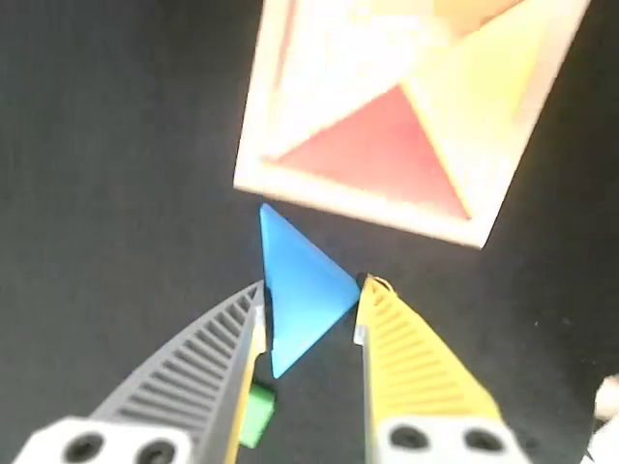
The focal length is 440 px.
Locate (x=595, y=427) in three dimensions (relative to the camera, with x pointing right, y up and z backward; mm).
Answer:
(160, -109, -244)

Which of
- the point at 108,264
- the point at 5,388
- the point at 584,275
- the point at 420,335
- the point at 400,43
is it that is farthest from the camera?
the point at 5,388

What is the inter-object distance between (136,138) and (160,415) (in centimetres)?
16.6

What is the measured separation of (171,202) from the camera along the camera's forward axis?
225mm

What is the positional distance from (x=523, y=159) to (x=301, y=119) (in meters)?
0.101

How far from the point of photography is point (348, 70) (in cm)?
18.8

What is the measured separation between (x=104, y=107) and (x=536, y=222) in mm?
211

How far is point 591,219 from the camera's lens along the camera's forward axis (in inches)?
7.89

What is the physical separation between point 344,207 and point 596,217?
114mm

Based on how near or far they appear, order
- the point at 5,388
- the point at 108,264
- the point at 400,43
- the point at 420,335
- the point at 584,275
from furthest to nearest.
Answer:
the point at 5,388, the point at 108,264, the point at 584,275, the point at 400,43, the point at 420,335

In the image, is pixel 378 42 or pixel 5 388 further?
pixel 5 388

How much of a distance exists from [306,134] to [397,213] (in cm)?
5.7

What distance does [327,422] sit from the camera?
267 millimetres

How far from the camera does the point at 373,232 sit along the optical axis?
0.711 feet

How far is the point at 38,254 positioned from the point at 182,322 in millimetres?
89

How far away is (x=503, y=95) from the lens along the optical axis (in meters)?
0.183

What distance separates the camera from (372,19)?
0.179m

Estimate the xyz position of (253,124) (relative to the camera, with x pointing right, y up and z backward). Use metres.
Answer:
(-0.025, 0.050, -0.201)

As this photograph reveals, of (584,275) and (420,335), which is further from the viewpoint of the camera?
(584,275)

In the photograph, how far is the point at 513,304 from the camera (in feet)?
0.728

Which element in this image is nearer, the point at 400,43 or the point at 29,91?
the point at 400,43

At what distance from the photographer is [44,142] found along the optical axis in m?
0.222

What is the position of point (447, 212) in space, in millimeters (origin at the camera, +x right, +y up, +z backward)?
(65, 10, -205)
